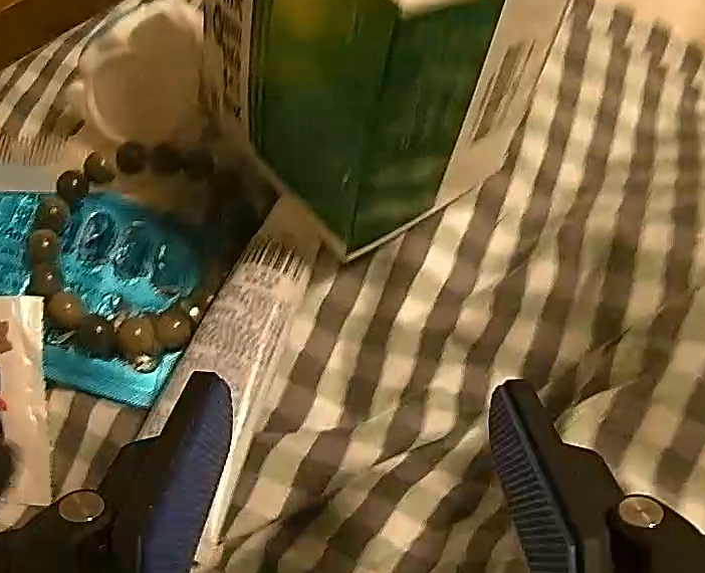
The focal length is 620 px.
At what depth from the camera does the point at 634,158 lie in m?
0.218

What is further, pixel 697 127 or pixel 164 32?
pixel 697 127

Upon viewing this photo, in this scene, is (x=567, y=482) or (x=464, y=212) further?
(x=464, y=212)

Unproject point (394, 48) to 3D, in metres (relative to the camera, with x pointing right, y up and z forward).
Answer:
(0.009, 0.050, 0.124)

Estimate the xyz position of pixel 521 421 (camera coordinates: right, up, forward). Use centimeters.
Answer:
(2.9, -2.4, 10.3)

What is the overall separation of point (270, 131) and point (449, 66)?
58mm

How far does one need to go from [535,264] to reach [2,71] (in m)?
0.252

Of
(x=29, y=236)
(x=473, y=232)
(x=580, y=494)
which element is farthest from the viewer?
(x=473, y=232)

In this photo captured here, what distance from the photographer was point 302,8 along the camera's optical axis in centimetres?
13.5

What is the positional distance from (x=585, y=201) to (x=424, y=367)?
8.3 centimetres

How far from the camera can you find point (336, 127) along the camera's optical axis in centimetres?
15.1

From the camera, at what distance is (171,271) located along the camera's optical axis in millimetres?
198

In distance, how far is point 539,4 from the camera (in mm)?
144

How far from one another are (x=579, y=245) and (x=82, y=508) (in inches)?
6.43

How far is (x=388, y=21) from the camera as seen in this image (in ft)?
0.395

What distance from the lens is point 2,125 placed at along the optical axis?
0.230 meters

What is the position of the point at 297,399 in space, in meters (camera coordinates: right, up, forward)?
(-0.017, -0.035, 0.187)

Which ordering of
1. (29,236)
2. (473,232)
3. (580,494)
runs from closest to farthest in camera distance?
(580,494)
(29,236)
(473,232)

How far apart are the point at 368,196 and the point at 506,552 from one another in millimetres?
99

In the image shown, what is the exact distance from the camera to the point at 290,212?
19.5cm

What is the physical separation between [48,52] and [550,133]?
22.2 centimetres

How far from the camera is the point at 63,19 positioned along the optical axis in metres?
0.247

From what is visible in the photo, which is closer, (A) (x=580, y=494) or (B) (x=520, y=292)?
(A) (x=580, y=494)
